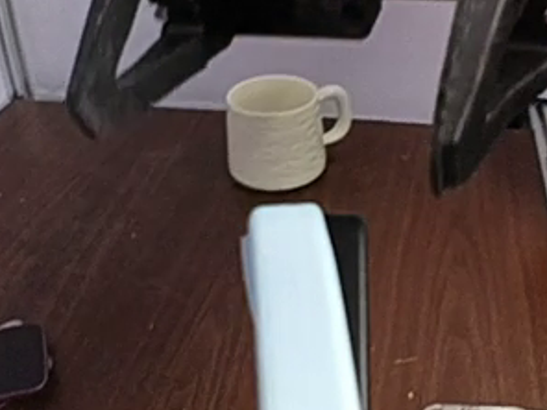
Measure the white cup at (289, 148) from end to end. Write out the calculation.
Real size ~ 11.8 cm
Edges: (289, 76), (289, 189)
Size in pixels = 189 - 76 = 113 px
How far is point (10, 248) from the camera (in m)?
0.54
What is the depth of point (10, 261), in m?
0.53
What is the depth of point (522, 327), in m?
0.44
